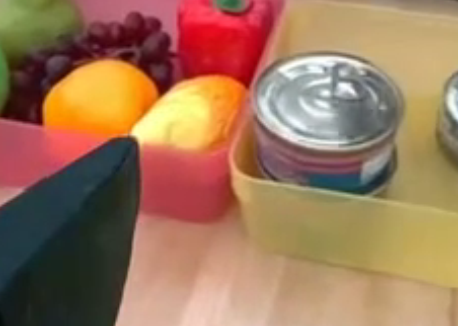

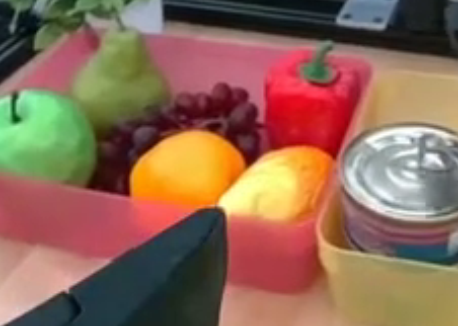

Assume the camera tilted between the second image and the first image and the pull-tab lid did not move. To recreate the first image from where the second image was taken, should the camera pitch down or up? down
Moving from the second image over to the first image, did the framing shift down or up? down
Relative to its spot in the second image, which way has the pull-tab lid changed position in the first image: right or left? left
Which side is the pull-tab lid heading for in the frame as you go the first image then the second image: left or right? right
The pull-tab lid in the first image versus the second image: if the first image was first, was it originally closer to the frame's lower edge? no
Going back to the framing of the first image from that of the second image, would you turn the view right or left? right
